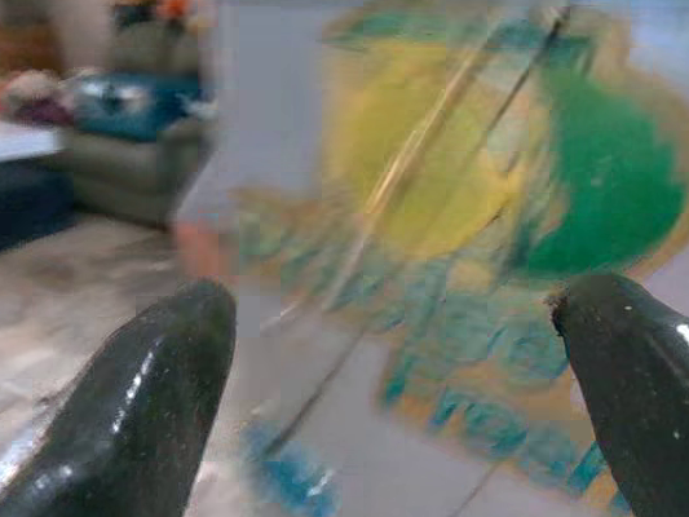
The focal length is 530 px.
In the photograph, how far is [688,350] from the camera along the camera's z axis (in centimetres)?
6.6

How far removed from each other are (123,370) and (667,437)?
71mm

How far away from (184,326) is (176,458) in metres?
0.02

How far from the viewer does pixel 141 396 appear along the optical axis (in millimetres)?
64

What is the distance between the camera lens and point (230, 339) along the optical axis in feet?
0.31

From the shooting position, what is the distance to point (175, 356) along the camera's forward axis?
0.241 feet

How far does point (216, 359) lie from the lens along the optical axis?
0.09 meters

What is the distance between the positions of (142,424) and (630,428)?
0.07 m

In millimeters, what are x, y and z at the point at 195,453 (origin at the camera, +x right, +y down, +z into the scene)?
(-23, 30, 82)

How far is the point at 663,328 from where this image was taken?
69 millimetres

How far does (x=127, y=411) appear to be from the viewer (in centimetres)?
6.2

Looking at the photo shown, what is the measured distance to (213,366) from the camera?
0.09 metres

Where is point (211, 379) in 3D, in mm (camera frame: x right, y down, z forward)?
(-21, 19, 84)

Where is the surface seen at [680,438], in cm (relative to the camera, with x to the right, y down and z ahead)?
(4.2, 2.3, 6.4)

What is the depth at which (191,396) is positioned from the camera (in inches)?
3.02
